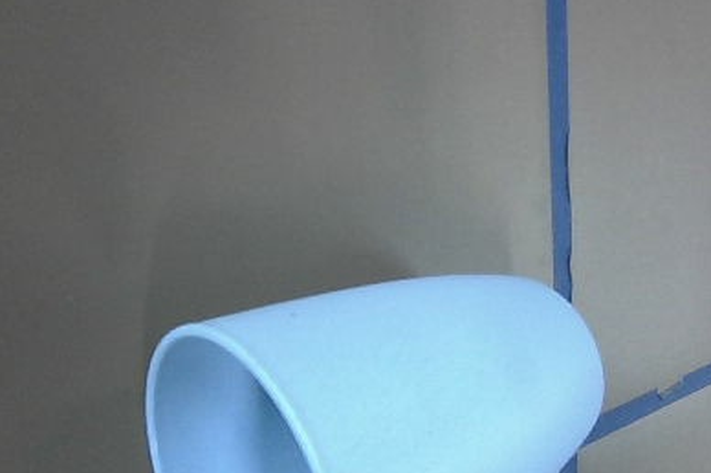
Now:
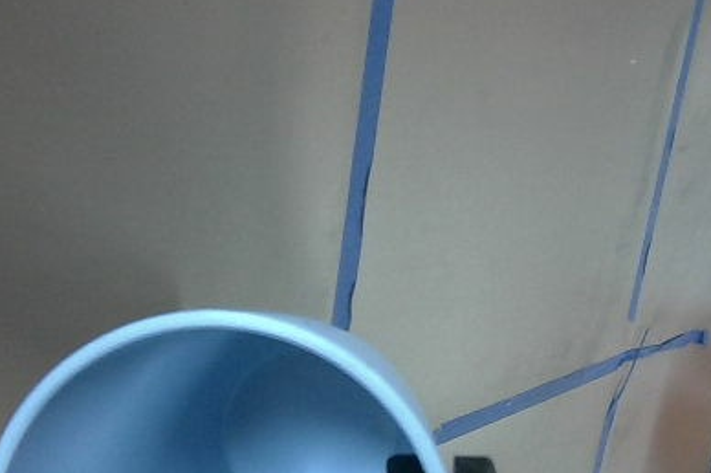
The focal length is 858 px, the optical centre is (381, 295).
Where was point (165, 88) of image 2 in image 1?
[372, 100]
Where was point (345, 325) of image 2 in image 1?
[567, 290]
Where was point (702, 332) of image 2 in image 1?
out of view
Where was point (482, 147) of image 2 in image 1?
[681, 96]
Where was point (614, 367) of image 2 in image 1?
out of view
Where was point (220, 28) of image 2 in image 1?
[411, 37]
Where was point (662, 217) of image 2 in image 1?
out of view
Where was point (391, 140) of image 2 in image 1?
[585, 106]
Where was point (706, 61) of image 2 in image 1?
out of view
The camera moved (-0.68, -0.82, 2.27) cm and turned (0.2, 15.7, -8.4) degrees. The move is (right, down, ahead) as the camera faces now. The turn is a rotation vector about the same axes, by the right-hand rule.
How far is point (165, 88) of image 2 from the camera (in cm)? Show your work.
Same point in image 1: (372, 100)
Lens distortion: small
Without the rotation = (372, 100) rotated by (-0.2, -15.7, 8.4) degrees = (161, 79)
Parallax in y = 79 - 88 = -9 px, too small to triangulate
Depth by eye ≈ 21.1 cm
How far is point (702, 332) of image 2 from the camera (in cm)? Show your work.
Same point in image 1: out of view, so can't triangulate
Depth by eye ≈ 58.2 cm
